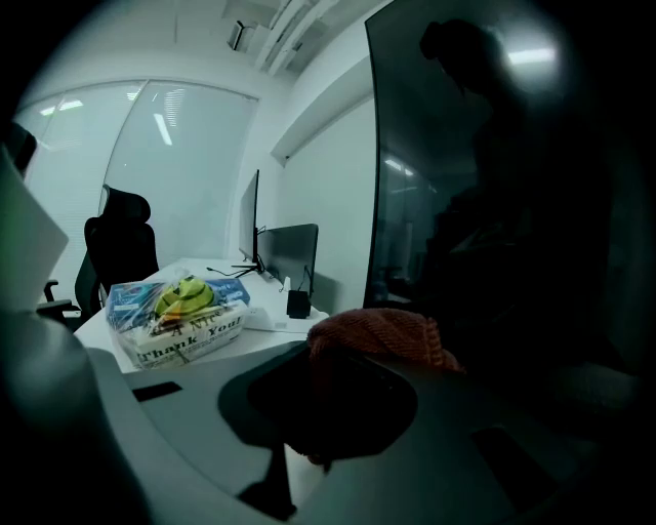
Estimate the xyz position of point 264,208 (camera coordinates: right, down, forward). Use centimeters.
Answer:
(-53.2, -49.6, 126.1)

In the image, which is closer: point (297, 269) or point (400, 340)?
point (400, 340)

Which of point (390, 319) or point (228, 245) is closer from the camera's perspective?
point (390, 319)

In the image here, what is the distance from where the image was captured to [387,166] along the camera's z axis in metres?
0.440

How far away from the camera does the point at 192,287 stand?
6.58 inches

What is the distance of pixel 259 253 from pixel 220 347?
2.690 ft

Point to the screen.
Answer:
(492, 163)

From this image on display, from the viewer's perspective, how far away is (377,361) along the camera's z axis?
0.072m

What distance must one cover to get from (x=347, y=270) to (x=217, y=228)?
109.9 centimetres

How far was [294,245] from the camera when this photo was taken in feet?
1.764

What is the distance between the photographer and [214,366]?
58mm

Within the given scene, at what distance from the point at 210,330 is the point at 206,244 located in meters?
1.187

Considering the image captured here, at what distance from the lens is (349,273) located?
61.9 cm

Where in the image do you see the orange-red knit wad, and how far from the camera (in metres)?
(385, 338), 0.084 metres

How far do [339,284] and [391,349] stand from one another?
58.1cm

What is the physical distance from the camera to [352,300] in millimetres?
601

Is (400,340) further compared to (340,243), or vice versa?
(340,243)

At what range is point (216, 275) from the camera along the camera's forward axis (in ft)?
2.208

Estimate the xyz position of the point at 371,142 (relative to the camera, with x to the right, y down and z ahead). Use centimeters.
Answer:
(18.8, -50.7, 52.5)
